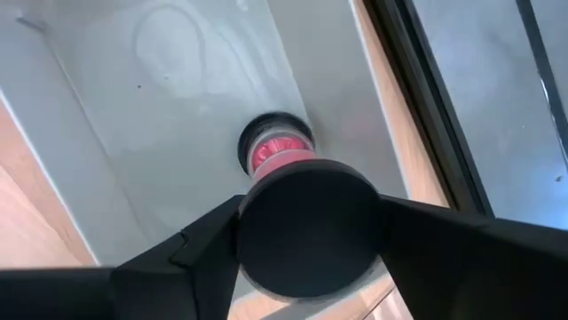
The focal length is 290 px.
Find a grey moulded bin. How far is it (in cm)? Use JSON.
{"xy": [138, 79], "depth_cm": 17.0}
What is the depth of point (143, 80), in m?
0.17
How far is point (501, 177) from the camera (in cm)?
134.1
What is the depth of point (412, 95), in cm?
20.8
